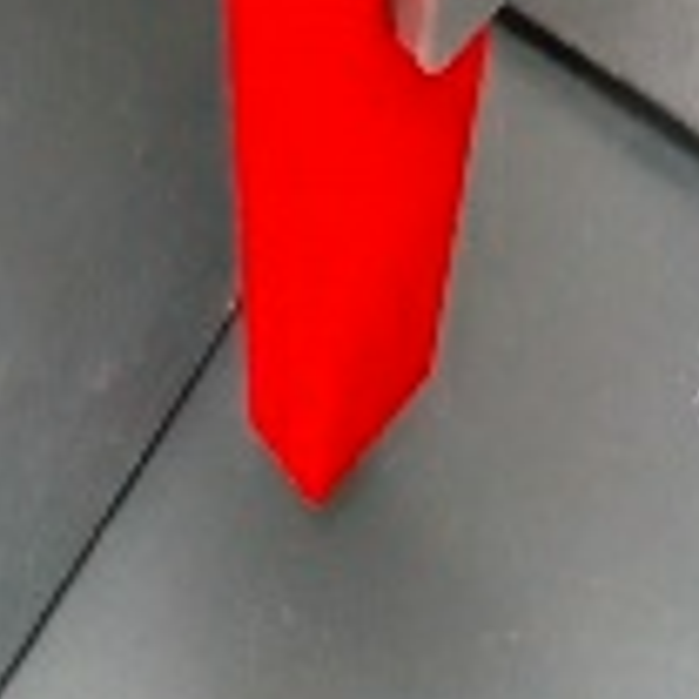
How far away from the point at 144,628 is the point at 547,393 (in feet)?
0.355

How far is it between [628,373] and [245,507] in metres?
0.102

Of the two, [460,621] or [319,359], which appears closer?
[319,359]

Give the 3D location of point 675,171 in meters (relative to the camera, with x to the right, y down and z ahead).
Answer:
(0.093, -0.038, 0.300)

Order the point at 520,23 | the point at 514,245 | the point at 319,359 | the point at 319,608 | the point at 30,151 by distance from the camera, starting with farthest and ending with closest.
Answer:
the point at 520,23, the point at 514,245, the point at 319,608, the point at 30,151, the point at 319,359

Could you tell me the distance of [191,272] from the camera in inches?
10.14

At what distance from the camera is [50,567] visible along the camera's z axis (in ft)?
0.783

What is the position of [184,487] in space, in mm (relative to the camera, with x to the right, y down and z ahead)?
(-40, 24, 259)

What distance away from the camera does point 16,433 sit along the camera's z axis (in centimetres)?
23.1

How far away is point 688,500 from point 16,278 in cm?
16.5

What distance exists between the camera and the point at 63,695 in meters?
0.241

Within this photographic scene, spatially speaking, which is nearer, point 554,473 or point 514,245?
point 554,473

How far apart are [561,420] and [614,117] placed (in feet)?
0.247

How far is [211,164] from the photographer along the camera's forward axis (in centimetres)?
25.9

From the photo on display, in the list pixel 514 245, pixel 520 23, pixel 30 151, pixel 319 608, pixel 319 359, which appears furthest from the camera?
pixel 520 23

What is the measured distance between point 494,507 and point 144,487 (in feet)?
0.278

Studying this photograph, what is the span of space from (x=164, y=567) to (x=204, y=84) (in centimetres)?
8.7

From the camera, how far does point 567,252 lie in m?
0.289

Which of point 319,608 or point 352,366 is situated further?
point 319,608

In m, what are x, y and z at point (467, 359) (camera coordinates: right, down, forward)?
(0.030, 0.001, 0.276)

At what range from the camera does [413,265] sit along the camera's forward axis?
0.203 metres

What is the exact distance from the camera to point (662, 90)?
29.3cm

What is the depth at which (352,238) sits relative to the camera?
7.14 inches
